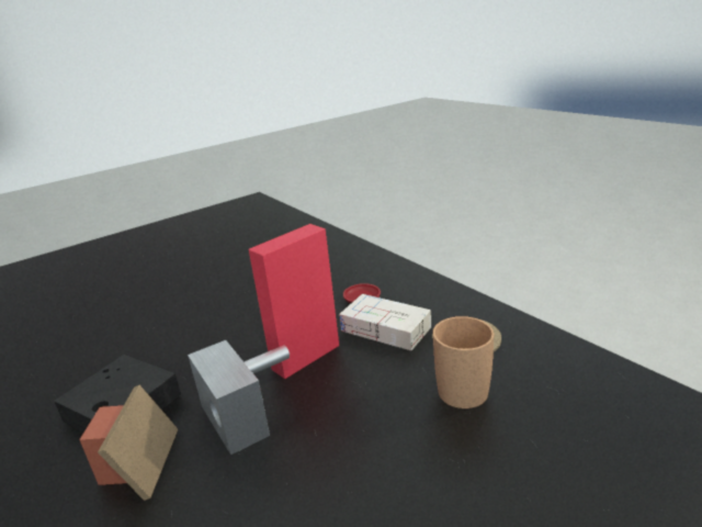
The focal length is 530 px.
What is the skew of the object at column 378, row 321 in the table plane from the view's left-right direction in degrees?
33°
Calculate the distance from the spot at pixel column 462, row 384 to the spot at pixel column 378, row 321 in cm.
19.8 centimeters
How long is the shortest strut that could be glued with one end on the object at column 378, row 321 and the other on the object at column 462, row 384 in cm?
8.0 centimeters
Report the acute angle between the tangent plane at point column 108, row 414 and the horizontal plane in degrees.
0°
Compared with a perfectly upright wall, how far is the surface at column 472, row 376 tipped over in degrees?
2°
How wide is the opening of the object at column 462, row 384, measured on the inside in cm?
7.0 centimeters
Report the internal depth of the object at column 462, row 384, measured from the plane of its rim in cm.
9.2 centimeters
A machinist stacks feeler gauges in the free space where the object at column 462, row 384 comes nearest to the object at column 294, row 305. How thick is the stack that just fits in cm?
17.5 centimeters
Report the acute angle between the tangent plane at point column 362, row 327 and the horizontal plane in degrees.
90°
